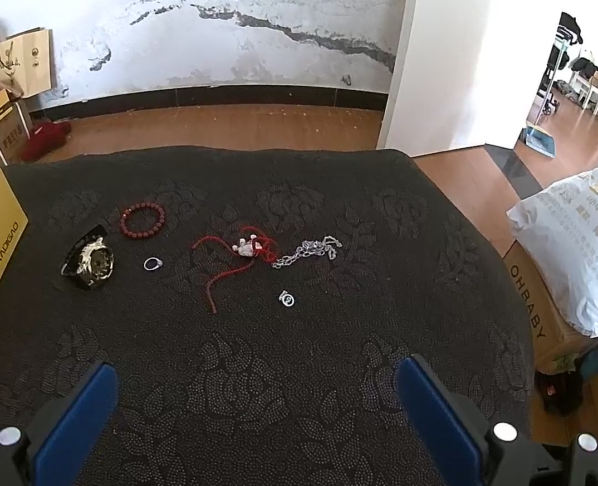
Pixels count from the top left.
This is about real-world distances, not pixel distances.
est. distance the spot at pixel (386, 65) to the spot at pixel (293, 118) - 1.8 feet.
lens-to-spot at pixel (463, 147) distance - 5.1 feet.
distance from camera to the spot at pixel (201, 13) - 4.1 feet.
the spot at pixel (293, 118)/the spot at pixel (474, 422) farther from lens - The spot at pixel (293, 118).
